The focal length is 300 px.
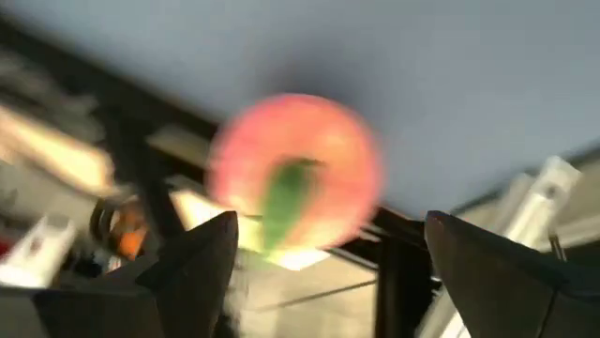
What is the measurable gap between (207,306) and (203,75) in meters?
0.136

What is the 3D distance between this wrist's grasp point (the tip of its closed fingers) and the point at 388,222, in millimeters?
150

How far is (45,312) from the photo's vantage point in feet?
0.123

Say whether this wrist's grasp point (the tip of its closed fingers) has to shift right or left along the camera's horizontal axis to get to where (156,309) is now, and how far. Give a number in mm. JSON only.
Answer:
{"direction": "left", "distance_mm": 39}

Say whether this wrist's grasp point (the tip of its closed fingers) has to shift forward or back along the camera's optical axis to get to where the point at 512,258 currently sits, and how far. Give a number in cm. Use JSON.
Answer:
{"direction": "back", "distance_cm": 4.2}

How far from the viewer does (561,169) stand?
6.80 inches

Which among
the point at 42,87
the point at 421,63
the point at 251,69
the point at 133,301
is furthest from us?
the point at 42,87

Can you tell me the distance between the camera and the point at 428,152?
18.7cm

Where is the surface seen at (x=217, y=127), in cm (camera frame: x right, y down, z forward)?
(-5.9, -3.1, 21.1)

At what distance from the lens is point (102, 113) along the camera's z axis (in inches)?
7.93

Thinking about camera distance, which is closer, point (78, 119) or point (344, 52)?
point (344, 52)

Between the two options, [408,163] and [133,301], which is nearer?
[133,301]

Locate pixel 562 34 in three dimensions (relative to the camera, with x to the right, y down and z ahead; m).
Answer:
(0.103, -0.055, 0.119)

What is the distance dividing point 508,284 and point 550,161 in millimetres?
144

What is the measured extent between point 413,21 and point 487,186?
0.129 meters

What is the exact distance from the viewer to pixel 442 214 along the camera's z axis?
0.323 feet

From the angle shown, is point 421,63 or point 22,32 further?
point 22,32

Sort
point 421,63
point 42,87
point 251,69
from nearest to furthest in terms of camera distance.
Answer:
point 421,63 → point 251,69 → point 42,87

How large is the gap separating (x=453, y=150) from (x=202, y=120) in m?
0.162

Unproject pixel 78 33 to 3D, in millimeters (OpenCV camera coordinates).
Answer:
(-127, -79, 170)

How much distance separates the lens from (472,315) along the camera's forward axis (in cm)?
8.1

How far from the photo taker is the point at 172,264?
6.7 centimetres

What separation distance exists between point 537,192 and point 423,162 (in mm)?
69

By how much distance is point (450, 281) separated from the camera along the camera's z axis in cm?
9.0

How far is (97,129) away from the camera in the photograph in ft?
0.715

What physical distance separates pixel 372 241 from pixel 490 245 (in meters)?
0.198

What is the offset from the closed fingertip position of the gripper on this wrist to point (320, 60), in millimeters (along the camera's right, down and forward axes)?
(-1, -75, 42)
